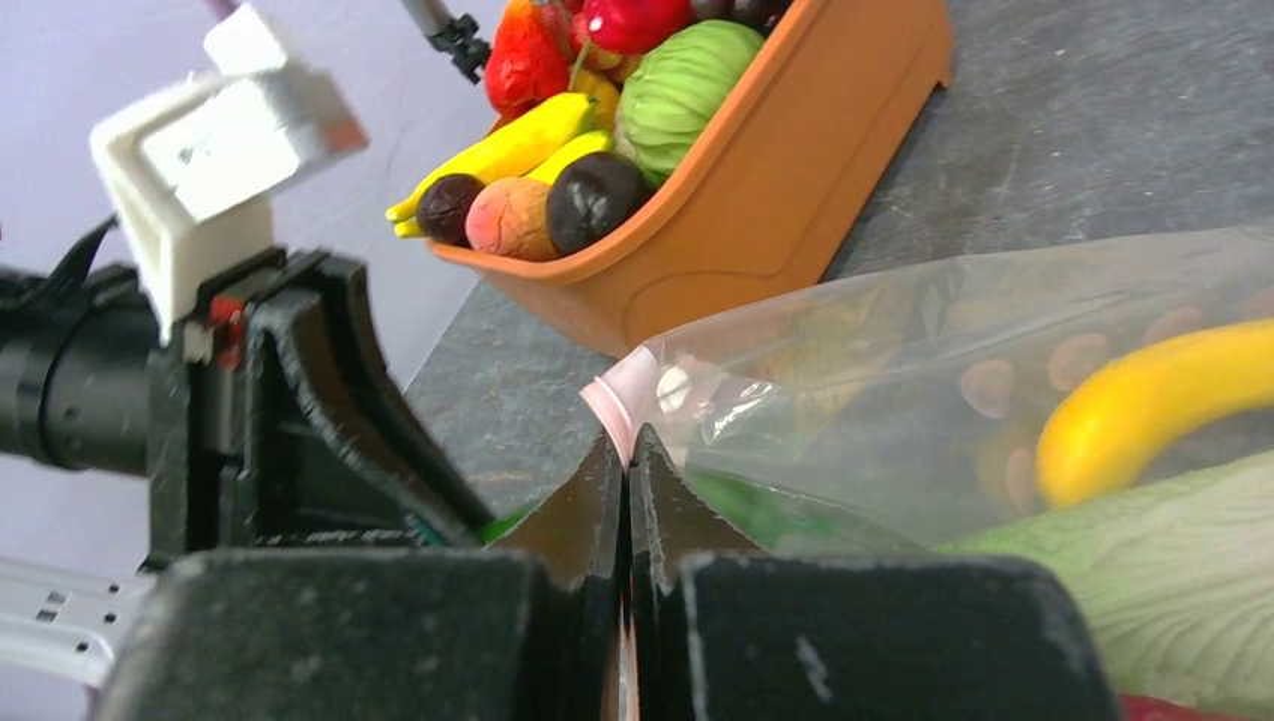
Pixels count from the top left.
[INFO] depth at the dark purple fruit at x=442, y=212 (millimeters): 425
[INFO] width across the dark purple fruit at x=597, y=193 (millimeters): 57
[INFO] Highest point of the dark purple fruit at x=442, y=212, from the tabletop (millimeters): 195
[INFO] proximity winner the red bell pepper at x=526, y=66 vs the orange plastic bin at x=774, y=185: orange plastic bin
